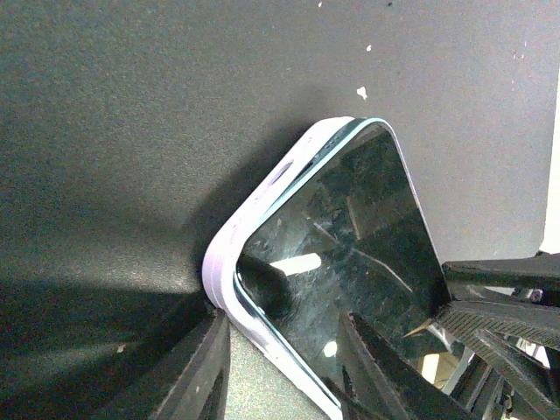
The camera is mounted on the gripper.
Of the two, the screen at (350, 236) and the point at (537, 66), which one is farther back? point at (537, 66)
Depth of the lilac phone case at (262, 201) from the viewer, in m? Just the number. 0.093
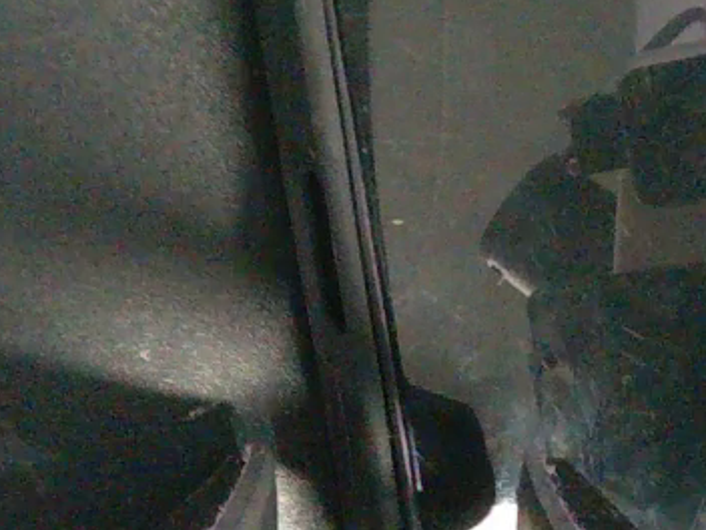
Depth of the case wall at (289, 141) from the viewer, in m? Just the number. 0.087
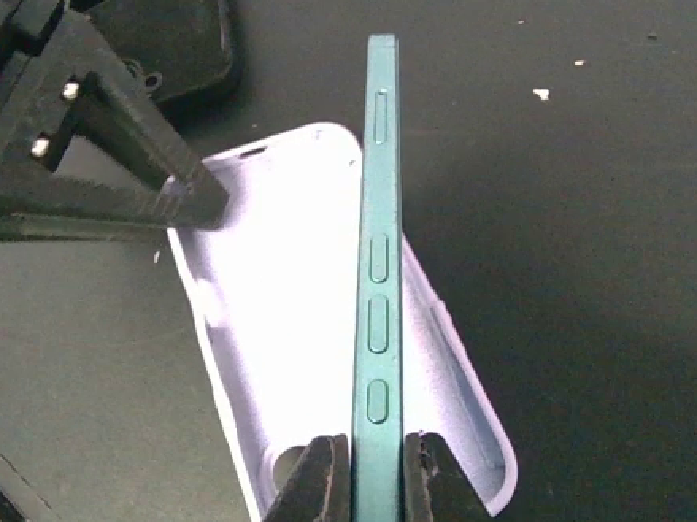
Depth of the point at (65, 332) from the viewer, in m? Just the number. 0.260
